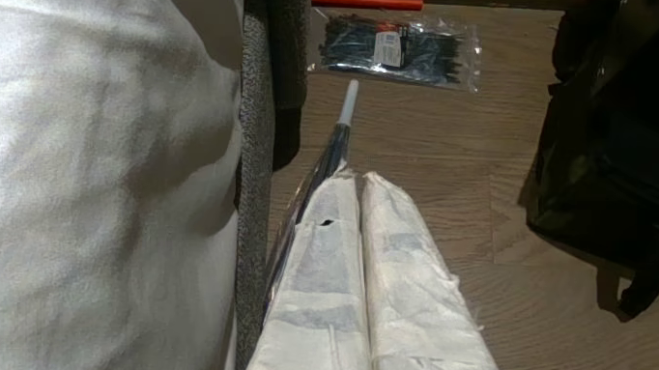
measured depth of the spot at pixel <183, 74> - 24.1cm
the spot at pixel <183, 74> distance from the spot at pixel <200, 329> - 10.4cm
the spot at pixel <200, 329> depth from viewpoint - 25.7cm
true distance the spot at pixel <597, 336> to the spot at pixel <558, 338> - 4.3cm
range to the spot at pixel <599, 207> - 64.3cm
the spot at pixel <558, 338> range from camera - 70.4cm
